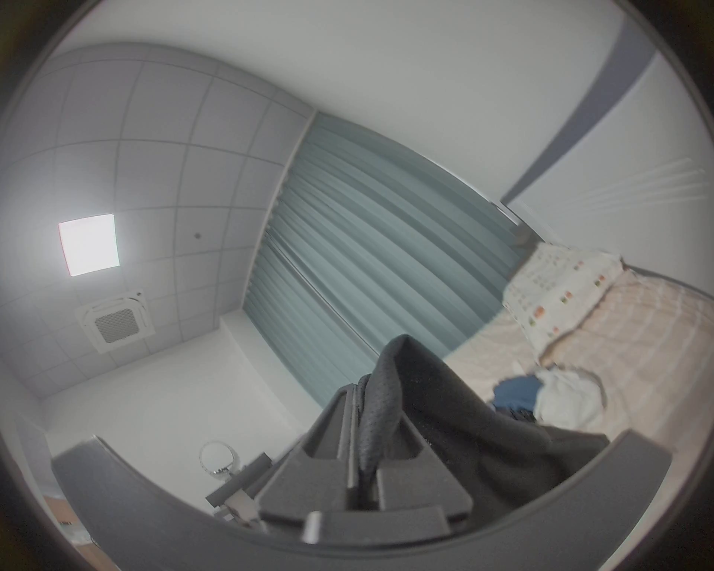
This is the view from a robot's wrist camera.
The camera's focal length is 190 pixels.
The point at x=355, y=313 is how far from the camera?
1.997 metres
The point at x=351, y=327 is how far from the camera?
2.049 metres
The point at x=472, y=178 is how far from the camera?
1.013 metres
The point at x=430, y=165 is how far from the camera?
1.329 metres
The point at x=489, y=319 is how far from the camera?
1.352 metres
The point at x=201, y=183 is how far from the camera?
1.401 metres
